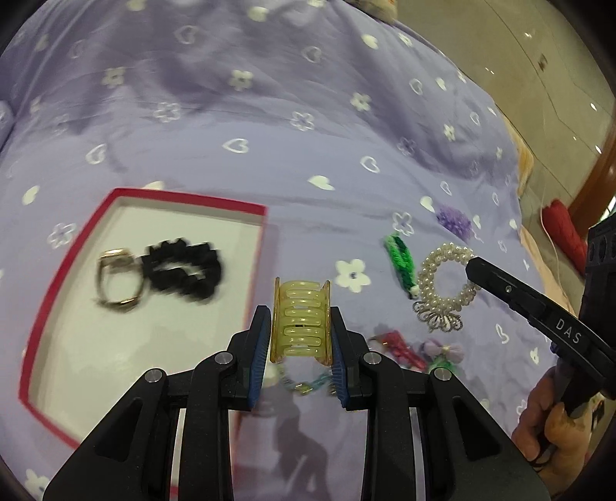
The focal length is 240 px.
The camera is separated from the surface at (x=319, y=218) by 30.1 cm.
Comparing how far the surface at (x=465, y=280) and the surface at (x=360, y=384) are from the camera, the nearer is the surface at (x=360, y=384).
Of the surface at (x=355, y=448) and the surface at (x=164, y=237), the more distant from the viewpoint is the surface at (x=164, y=237).
